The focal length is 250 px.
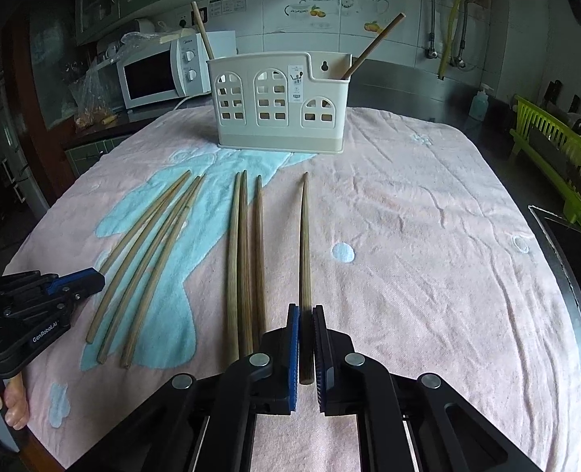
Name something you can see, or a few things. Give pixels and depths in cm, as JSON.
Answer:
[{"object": "holder", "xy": [281, 107], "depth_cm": 29.8}]

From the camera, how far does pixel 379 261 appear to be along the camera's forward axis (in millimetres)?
198

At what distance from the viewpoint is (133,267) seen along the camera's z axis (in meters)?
0.201

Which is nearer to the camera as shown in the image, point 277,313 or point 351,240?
point 277,313

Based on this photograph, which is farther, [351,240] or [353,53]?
[353,53]

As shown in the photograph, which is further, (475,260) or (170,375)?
(475,260)

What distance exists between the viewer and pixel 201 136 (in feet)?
1.339

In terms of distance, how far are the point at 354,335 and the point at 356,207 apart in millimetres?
136

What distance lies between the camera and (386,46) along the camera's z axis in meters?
0.761

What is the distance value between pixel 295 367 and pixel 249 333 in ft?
0.284

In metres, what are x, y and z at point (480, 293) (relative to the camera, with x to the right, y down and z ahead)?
(0.166, 0.048, 0.166)

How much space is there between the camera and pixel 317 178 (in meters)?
0.286

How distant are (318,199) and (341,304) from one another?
0.402ft

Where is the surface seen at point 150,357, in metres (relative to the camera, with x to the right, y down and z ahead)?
(-0.102, 0.085, 0.142)

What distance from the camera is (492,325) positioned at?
0.470 feet

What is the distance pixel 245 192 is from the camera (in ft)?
0.865

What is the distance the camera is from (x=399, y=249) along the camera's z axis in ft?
0.675

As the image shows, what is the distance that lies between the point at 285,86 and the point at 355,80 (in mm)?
829
